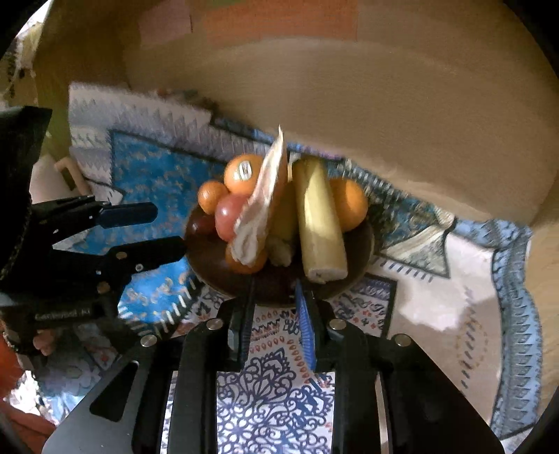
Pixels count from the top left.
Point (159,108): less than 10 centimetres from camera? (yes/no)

No

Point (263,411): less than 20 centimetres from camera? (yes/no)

Yes

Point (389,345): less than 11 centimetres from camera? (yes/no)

Yes

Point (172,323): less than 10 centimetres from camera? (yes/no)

No

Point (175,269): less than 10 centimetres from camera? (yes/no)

No

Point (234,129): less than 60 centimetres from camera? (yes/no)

Yes

